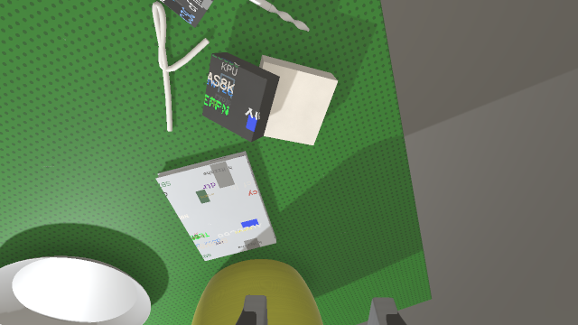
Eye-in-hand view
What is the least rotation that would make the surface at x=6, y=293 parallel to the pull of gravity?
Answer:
52°
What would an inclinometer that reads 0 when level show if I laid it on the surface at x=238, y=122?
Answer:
37°
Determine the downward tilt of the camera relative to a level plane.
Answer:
55°
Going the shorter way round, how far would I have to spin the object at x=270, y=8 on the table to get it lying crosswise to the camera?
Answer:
28°
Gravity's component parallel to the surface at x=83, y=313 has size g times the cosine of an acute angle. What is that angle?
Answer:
90°
